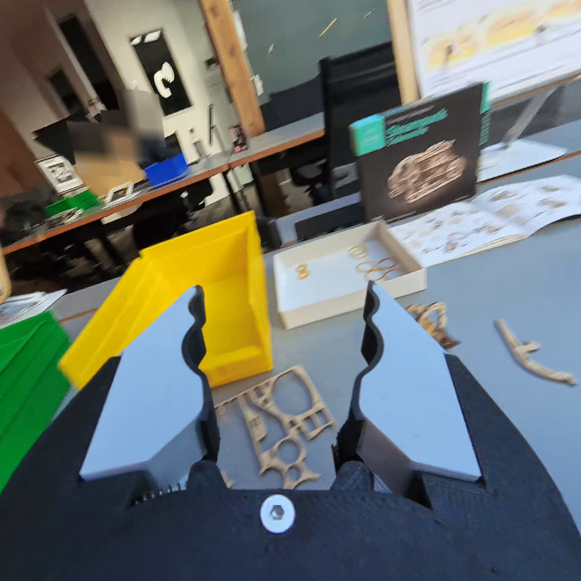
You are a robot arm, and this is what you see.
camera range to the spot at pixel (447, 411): 0.070 m
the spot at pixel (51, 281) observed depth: 2.847 m
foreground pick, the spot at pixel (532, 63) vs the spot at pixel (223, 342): the spot at pixel (223, 342)
